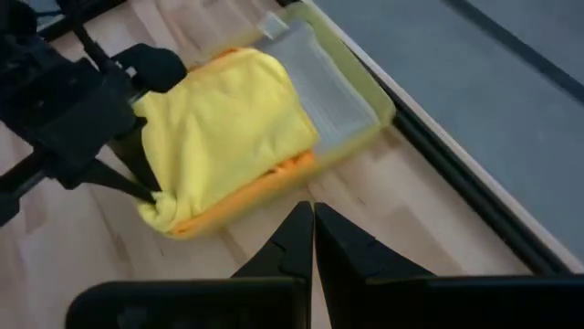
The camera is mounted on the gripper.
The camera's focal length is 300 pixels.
the bright yellow microfiber towel at x=228, y=128 distance from the point at x=240, y=260 = 5.6 inches
straight-line distance the orange towel at x=246, y=197 to the translucent yellow tray at x=369, y=98 = 6.7 inches
d(the point at x=304, y=122, the point at x=506, y=29) = 66.7 inches
deeper of the orange towel at x=246, y=197 and the translucent yellow tray at x=369, y=98 = the translucent yellow tray
